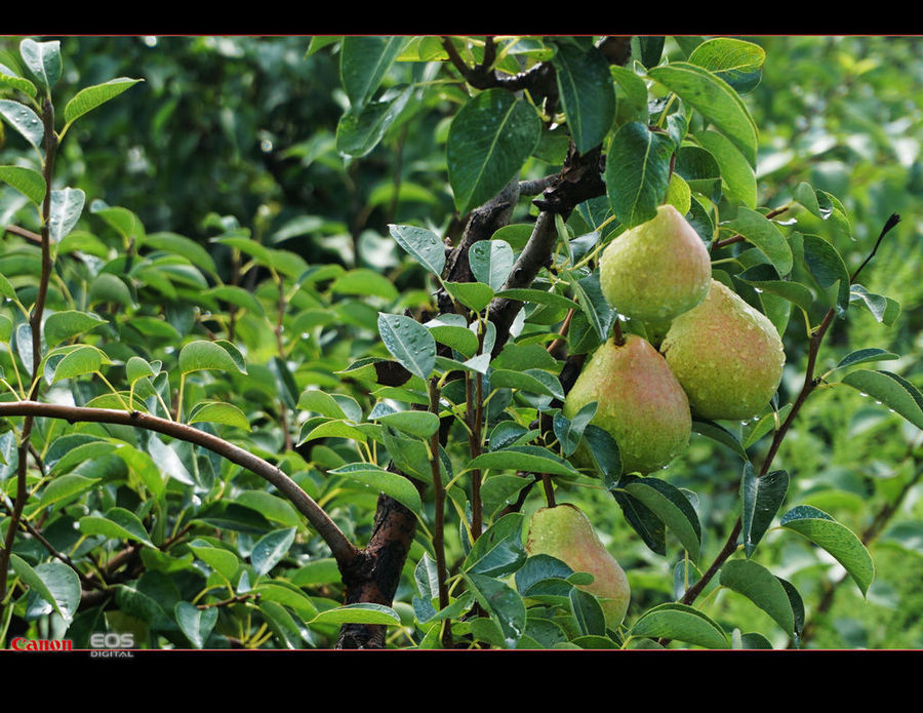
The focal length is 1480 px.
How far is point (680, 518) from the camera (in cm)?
97.6
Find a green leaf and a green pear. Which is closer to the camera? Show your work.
Green leaf: pixel (489, 146), depth ≈ 86.0 cm
Green pear: pixel (725, 356), depth ≈ 96.4 cm
Compare the depths: 86.0 < 96.4
Closer: green leaf
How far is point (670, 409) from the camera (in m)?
0.948
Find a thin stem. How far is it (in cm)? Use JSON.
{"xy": [439, 514], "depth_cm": 90.2}
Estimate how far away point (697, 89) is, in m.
0.873
